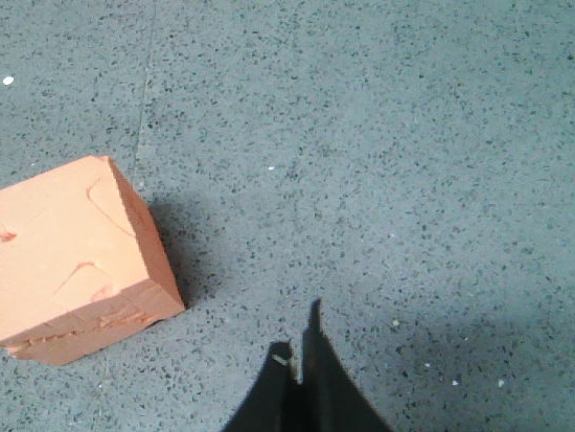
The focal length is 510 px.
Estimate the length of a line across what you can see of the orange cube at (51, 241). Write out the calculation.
True size ≈ 8.0 cm
Edges: (27, 180), (94, 351)
Apparent size = √((94 - 27)² + (351 - 180)²) = 184 px
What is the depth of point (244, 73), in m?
0.294
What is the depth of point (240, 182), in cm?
27.0
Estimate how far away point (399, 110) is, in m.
0.282
